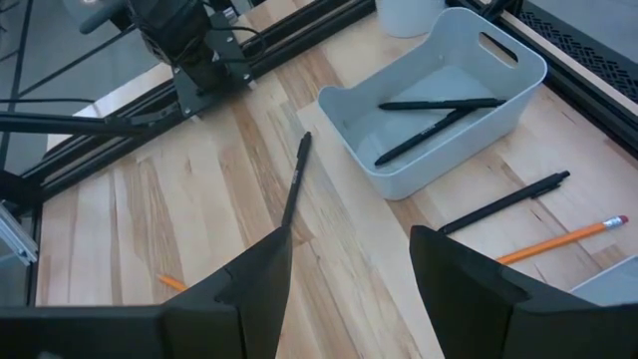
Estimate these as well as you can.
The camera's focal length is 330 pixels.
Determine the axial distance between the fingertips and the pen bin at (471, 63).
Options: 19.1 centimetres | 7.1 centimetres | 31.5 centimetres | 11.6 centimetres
31.5 centimetres
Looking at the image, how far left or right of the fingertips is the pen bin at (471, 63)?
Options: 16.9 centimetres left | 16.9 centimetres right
16.9 centimetres right
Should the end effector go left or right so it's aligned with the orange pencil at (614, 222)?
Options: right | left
right
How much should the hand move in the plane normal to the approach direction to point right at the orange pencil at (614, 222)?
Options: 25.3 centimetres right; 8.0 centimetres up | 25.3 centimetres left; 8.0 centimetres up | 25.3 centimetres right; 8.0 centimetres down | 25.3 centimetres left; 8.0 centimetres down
25.3 centimetres right; 8.0 centimetres down
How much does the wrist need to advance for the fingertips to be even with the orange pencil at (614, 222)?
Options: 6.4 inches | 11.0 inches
6.4 inches
